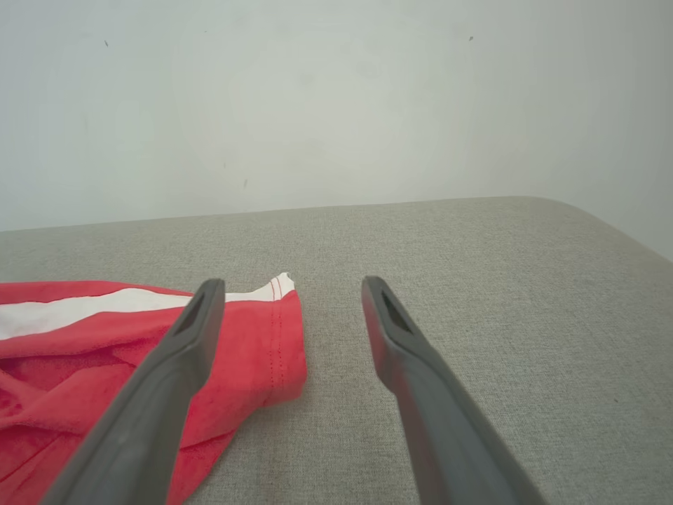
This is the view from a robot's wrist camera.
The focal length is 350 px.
nearer of the spot at pixel [388, 341] and the shorts at [31, 365]: the spot at pixel [388, 341]
camera range to the spot at pixel [81, 210]: 651mm
the spot at pixel [149, 247] depth: 382mm
